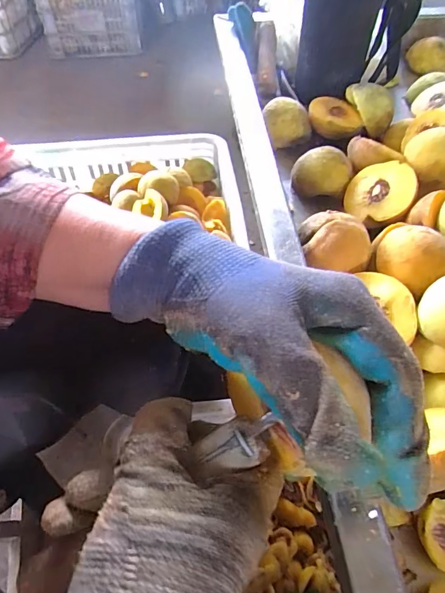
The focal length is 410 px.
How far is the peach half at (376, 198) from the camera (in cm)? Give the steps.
Opposite edges: (344, 193), (417, 192)
Real span ≈ 7.1 cm
Span in pixels = √((417 - 344)² + (193 - 192)²) = 73 px
Distance from the camera = focal length · real span / span in pixels = 410 · 7.1 / 73 = 39.9 cm
